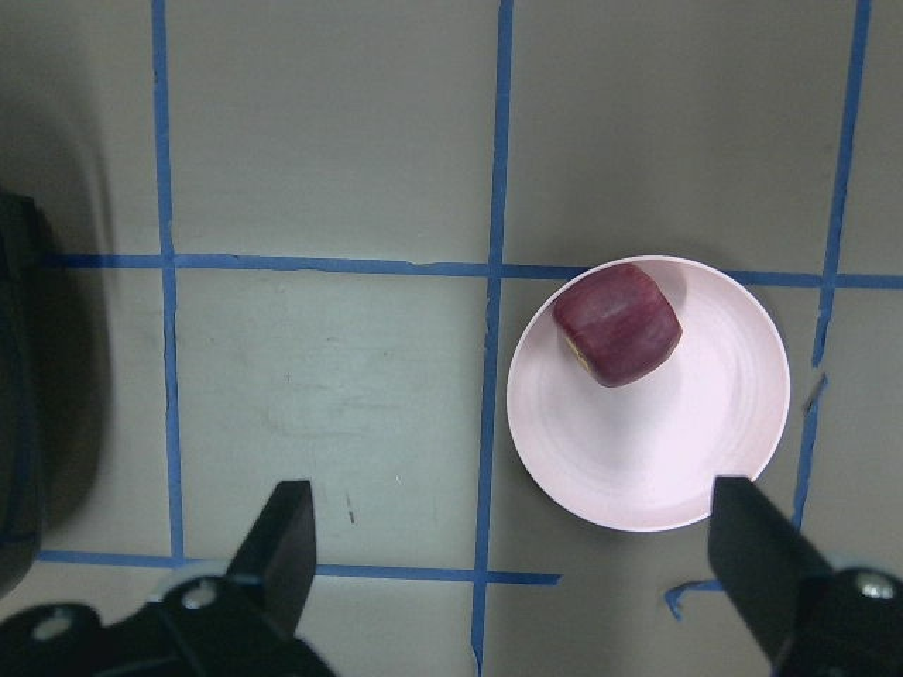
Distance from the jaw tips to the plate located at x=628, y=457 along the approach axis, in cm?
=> 31.5 cm.
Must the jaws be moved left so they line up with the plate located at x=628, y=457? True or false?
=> False.
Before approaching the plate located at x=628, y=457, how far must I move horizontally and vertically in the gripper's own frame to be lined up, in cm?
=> 10.4 cm to the right, then 11.8 cm down.
